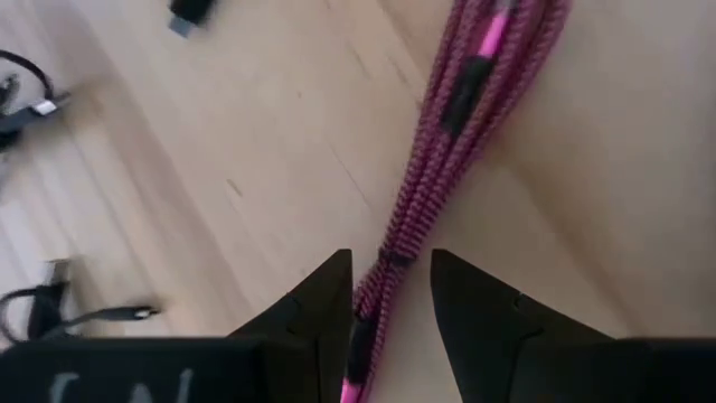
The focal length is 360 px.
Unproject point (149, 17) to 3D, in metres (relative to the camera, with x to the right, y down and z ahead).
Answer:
(-0.092, -0.081, 0.156)

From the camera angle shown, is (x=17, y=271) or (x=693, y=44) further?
(x=17, y=271)

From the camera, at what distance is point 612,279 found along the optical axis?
9.7 centimetres

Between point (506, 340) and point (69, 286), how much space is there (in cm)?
23.4

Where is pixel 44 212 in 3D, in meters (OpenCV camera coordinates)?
(-0.180, 0.004, 0.203)

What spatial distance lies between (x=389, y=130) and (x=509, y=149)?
0.037 meters

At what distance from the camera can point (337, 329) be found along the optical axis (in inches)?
3.03

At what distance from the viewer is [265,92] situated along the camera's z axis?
135 millimetres

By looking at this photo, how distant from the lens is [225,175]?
14.7 centimetres

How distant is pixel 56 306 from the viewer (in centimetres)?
19.6

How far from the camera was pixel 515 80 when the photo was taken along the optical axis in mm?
99

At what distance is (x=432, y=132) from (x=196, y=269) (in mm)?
118

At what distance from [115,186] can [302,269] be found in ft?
0.364

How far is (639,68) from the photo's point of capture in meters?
0.090

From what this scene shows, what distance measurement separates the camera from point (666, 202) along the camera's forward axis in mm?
91

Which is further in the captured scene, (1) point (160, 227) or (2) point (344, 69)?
(1) point (160, 227)

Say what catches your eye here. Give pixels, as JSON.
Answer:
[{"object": "pink cable", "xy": [449, 123]}]

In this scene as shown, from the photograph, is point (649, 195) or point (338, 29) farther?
point (338, 29)
